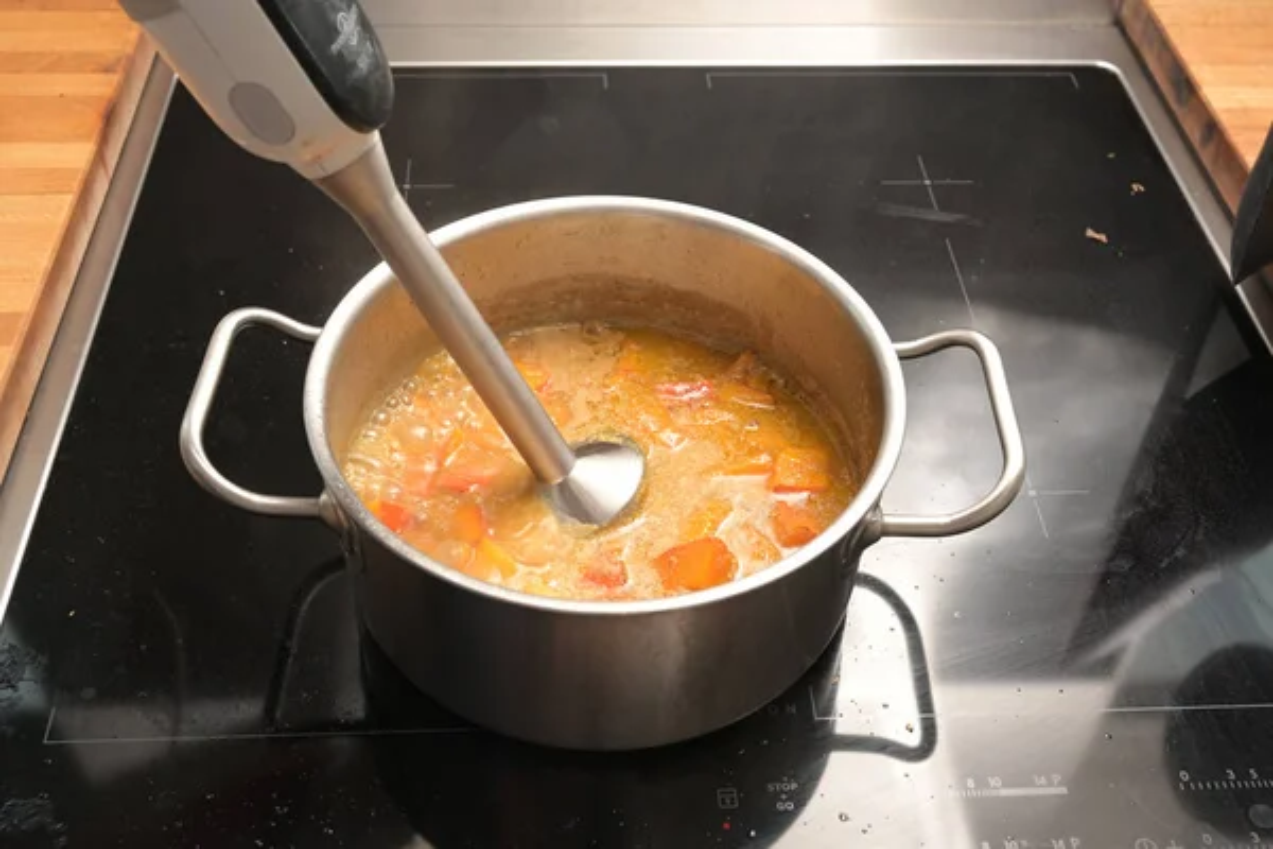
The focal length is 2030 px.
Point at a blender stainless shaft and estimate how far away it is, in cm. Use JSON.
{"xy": [450, 308], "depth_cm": 77.3}
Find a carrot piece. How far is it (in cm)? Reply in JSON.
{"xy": [696, 565], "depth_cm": 85.3}
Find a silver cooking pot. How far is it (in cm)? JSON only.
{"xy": [626, 637], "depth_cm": 75.0}
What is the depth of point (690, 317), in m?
0.97
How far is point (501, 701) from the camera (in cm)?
79.9
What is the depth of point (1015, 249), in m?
1.06
